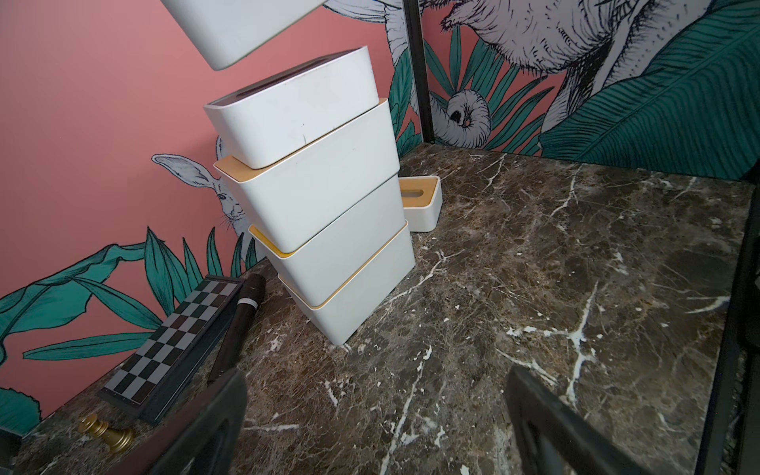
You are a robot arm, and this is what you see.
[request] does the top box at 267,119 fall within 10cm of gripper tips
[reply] no
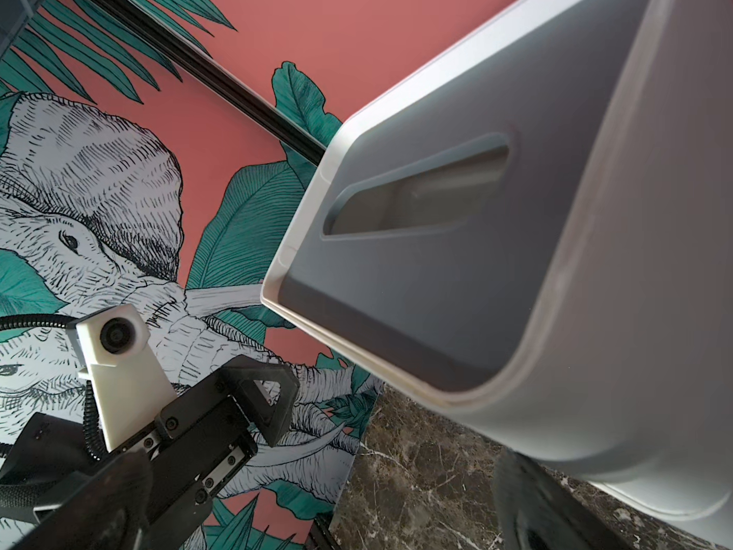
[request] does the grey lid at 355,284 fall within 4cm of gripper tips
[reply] no
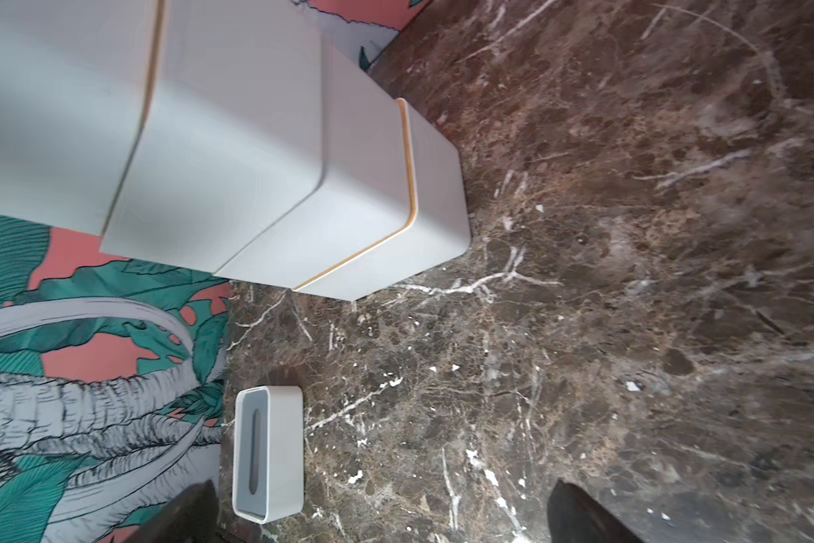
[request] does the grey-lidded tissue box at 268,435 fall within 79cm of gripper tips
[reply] yes
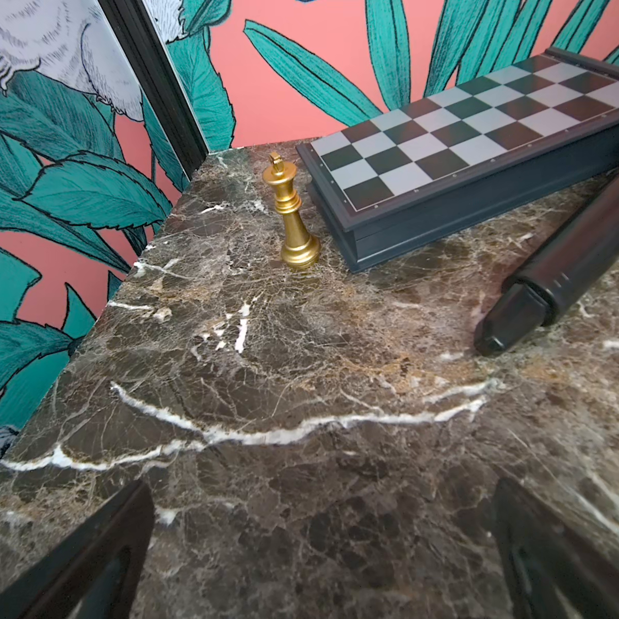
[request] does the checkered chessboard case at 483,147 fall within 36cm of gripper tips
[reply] yes
